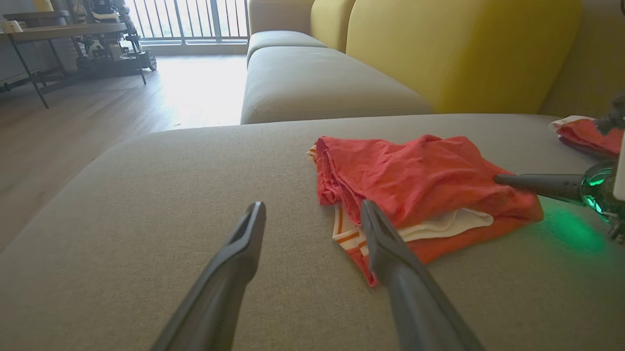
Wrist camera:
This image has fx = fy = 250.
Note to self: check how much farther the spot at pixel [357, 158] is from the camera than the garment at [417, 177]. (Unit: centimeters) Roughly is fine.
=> approximately 4 cm
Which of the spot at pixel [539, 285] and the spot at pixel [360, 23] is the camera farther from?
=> the spot at pixel [360, 23]
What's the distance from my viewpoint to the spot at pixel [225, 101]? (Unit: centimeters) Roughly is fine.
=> approximately 172 cm
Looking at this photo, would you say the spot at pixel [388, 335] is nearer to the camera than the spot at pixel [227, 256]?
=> no
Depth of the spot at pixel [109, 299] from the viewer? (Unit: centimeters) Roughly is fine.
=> approximately 18 cm
